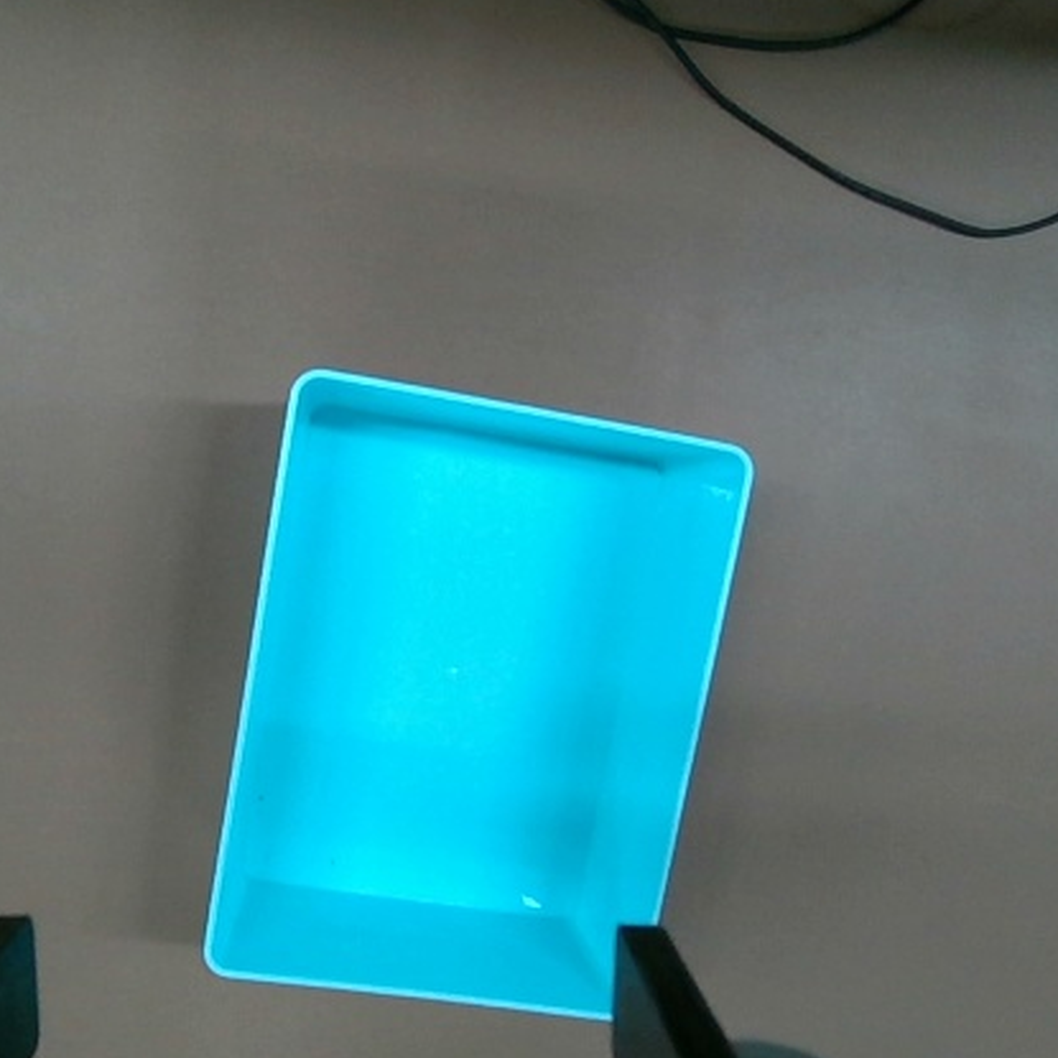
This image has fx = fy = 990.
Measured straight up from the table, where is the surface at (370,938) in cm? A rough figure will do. 5
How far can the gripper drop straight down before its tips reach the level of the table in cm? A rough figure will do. 44
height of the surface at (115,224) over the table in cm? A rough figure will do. 0
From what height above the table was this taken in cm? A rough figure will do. 60
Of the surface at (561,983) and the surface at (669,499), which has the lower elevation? surface at (669,499)
